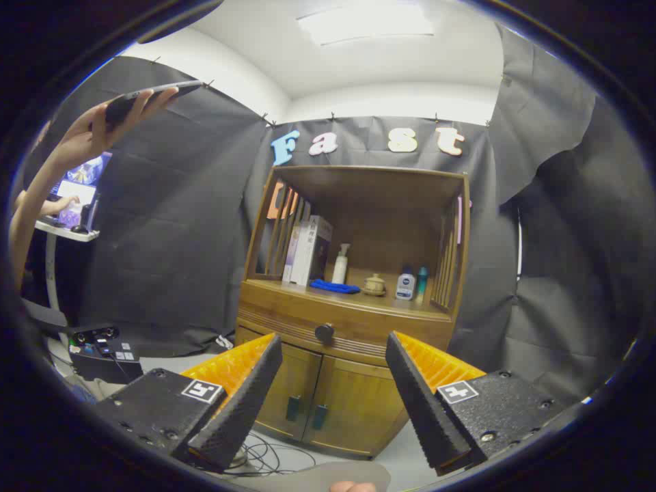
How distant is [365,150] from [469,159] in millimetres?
664

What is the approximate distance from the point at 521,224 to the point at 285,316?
1.178 metres

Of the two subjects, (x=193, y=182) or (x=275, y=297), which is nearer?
(x=275, y=297)

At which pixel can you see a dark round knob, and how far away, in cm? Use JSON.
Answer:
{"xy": [324, 333], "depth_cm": 44.2}

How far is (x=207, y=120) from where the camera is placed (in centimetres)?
110.7

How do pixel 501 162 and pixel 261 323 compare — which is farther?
pixel 501 162

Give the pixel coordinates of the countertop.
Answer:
[318, 293]

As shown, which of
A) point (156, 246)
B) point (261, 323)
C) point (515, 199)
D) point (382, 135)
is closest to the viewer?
point (261, 323)

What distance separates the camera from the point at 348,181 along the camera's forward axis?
64.1 centimetres

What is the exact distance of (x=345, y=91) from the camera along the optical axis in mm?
1871

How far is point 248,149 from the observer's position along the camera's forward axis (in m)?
1.448

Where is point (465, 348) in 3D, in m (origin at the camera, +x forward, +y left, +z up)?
(0.798, -0.659, -0.569)

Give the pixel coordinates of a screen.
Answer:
[75,198]

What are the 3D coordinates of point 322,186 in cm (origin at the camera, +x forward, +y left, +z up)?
(72.1, 2.1, 23.2)

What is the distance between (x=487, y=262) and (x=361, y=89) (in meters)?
2.312

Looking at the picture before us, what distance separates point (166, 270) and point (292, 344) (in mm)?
971

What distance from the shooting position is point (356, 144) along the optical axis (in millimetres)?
1323

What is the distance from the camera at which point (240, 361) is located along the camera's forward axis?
10.2 cm

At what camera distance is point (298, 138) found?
1.523 m

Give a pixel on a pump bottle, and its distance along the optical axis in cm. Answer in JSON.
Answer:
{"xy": [341, 264], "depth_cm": 81.4}

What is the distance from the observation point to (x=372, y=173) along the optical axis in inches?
22.27

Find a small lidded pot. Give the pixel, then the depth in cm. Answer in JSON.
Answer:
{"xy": [374, 285], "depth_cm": 72.9}
